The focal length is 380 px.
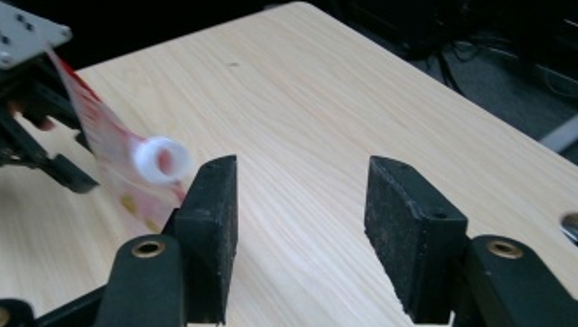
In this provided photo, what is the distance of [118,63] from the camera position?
0.53 metres

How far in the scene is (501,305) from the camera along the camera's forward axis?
0.06m

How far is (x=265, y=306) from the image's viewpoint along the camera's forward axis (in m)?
0.31

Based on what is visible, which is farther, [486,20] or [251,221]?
[486,20]

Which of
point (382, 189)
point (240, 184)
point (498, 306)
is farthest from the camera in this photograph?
point (240, 184)

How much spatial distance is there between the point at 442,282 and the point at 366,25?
1.67 m

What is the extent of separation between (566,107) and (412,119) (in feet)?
4.59

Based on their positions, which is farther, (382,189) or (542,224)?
(542,224)

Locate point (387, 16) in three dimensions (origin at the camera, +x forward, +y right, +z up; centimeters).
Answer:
(155.1, 39.8, 59.4)

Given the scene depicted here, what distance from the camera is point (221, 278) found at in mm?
75

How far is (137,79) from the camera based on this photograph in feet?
1.67

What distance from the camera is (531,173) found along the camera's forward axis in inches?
17.16

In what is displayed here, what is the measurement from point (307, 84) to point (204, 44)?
17.9cm

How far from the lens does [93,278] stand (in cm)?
31.9

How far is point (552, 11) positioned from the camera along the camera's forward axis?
1528mm

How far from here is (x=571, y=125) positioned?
139.6cm

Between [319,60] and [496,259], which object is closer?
[496,259]

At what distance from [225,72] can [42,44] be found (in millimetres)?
295

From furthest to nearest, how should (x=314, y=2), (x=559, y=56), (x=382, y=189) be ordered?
1. (x=559, y=56)
2. (x=314, y=2)
3. (x=382, y=189)

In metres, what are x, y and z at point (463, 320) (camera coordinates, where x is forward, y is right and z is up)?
(0.071, 0.032, -0.029)

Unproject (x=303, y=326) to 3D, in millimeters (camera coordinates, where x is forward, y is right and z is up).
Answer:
(307, 12, -131)

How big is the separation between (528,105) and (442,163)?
133.9 centimetres

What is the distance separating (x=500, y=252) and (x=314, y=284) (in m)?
0.28
